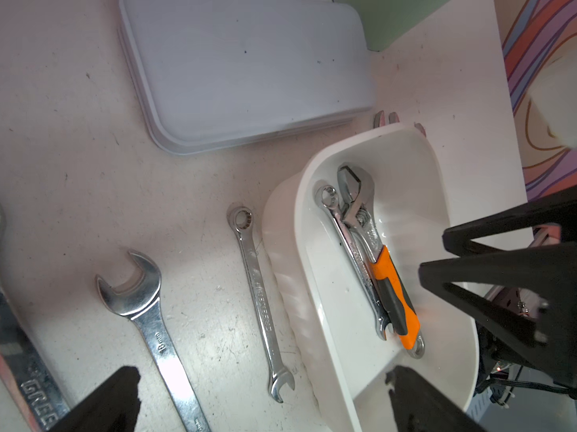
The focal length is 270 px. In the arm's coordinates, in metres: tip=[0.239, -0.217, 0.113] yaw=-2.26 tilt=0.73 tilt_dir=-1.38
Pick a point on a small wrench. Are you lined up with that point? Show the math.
Small wrench: at (280, 374)
Going straight down, the gripper lands at: (190, 321)
Error right in the picture ~ 0.073 m
Error up in the picture ~ -0.048 m
Picture right, in the arm's axes = (cos(yaw), sin(yaw)) = (cos(-2.26), sin(-2.26)) = (-0.636, -0.772)
Picture up, in the arm's axes = (-sin(yaw), cos(yaw)) = (0.772, -0.636)
Move = error right * picture right + error up * picture up = 0.073 * (-0.636, -0.772) + (-0.048) * (0.772, -0.636) = (-0.083, -0.026) m
Goal = tip + move = (0.239, -0.217) + (-0.083, -0.026) = (0.156, -0.243) m
Length of the move = sqrt((-0.083)**2 + (-0.026)**2) = 0.087 m
Lined up (within 0.02 m)? 0.087 >= 0.02, so no
